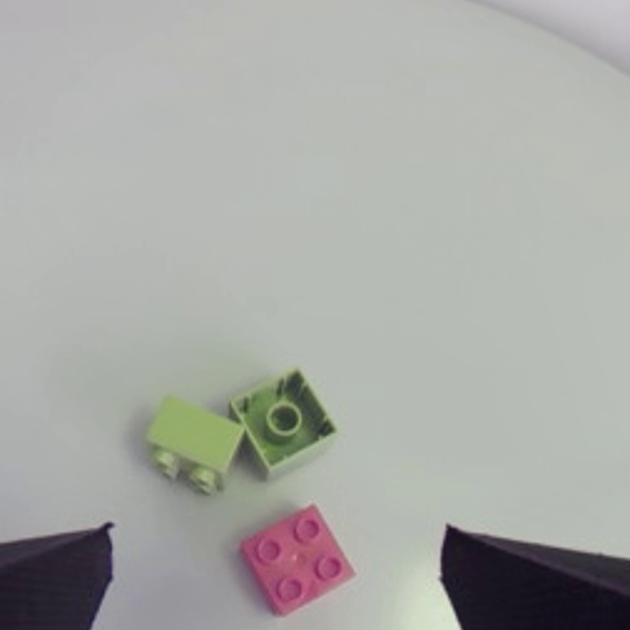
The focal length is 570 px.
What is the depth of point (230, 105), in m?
0.306
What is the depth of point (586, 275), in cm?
28.8
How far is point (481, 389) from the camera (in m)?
0.254
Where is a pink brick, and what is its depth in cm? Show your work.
Location: (292, 551)
Endpoints: (256, 582), (335, 538)
Size in the image = √((335 - 256)² + (582 - 538)²) = 90 px
Physical size ≈ 3.3 cm
Distance = focal length × physical size / size in the image = 570 × 3.3 / 90 = 20.9 cm
